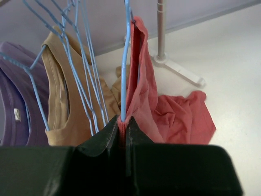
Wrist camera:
How far back from the lens is the tan garment at x=61, y=94? Report lengths in inches. Reply in plain English.
Along the camera's viewing axis, the tan garment at x=61, y=94 is 13.2 inches out.
remaining fingertip advance to the t-shirt at x=171, y=114? Report lengths in inches. Reply in plain English.
Along the gripper's pointing direction, the t-shirt at x=171, y=114 lies ahead of the fingertips by 8.7 inches.
Is the tan garment at x=61, y=94 located on the left relative to the gripper in this image?
yes
How far do I need to slide sideways to line up with the t-shirt at x=171, y=114? Report lengths in inches. Reply in plain English.
The left/right gap between the gripper fingers and the t-shirt at x=171, y=114 measures 5.7 inches right.
